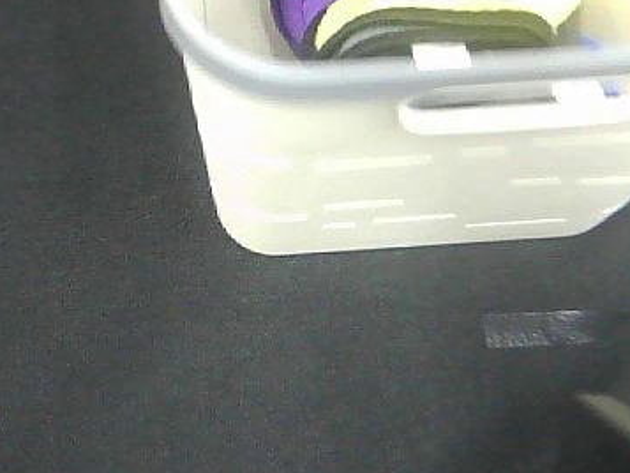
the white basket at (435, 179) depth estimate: 39 cm
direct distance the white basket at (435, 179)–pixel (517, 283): 13 cm
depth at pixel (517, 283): 49 cm
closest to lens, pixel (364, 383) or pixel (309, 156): pixel (309, 156)
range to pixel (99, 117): 51 cm
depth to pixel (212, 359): 46 cm
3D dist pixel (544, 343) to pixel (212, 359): 17 cm
